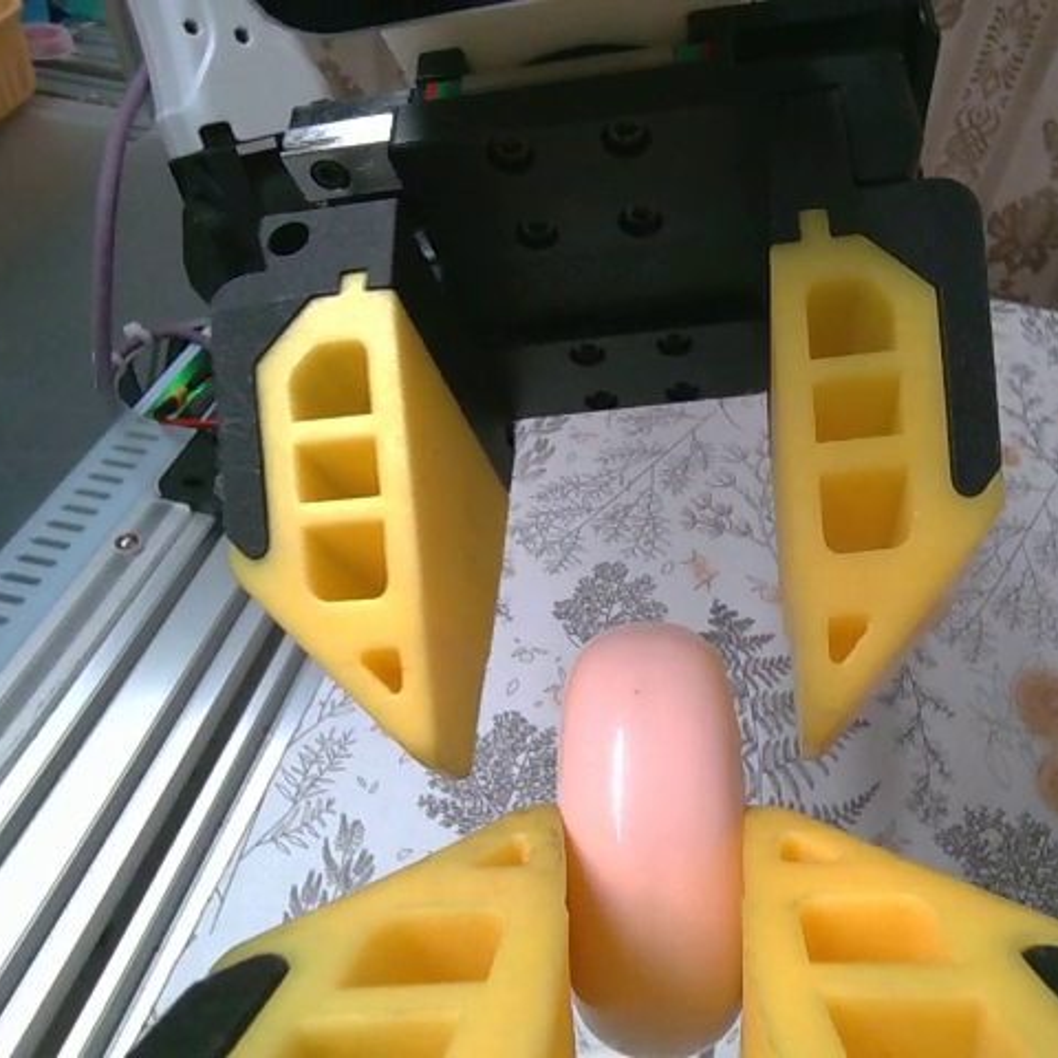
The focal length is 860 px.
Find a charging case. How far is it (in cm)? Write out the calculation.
Pixel: (646, 750)
Opposite edges: (567, 839), (741, 839)
Size in pixels = 741 - 567 = 174 px
Real size ≈ 1.7 cm
Distance from the camera = focal length * real size / size in pixels = 860 * 1.7 / 174 = 8.4 cm
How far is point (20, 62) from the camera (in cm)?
65.0
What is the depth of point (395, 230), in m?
0.12
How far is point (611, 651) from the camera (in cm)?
9.7
